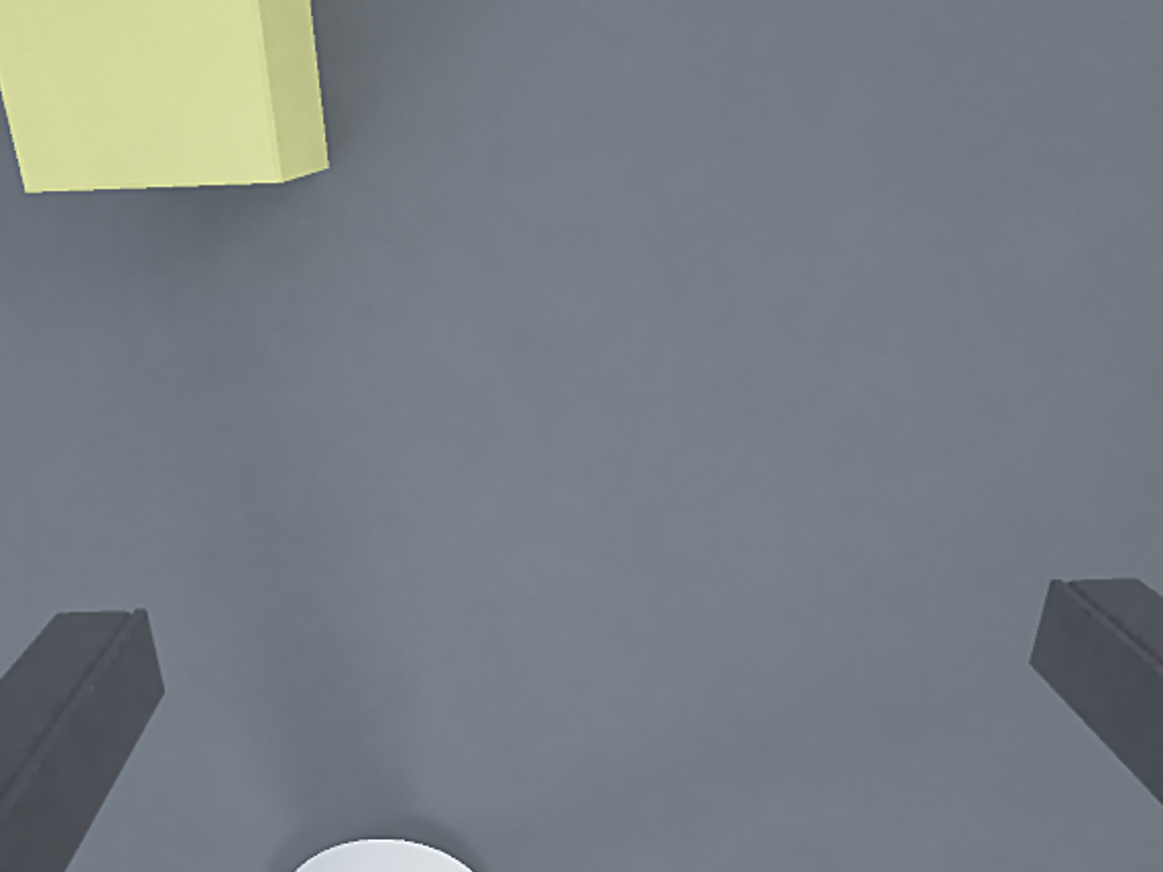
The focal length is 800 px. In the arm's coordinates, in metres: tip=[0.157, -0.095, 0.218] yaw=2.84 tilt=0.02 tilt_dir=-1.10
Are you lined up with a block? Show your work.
Block: at (151, 51)
Going straight down, the gripper lands at: (543, 311)
Offset right in the image ≈ -0.085 m
Offset up in the image ≈ 0.070 m
Image right, in the arm's axes = (cos(yaw), sin(yaw)) = (cos(2.84), sin(2.84)) = (-0.955, 0.297)
Image up, in the arm's axes = (-sin(yaw), cos(yaw)) = (-0.297, -0.955)
Move = offset right × image right + offset up × image up = -0.085 × (-0.955, 0.297) + 0.070 × (-0.297, -0.955) = (0.060, -0.092) m
New position = tip + move = (0.157, -0.095) + (0.060, -0.092) = (0.217, -0.187) m
Length of the move = √(0.060² + (-0.092)²) = 0.110 m
Lined up (within 0.02 m)? 0.110 ≥ 0.02, so no
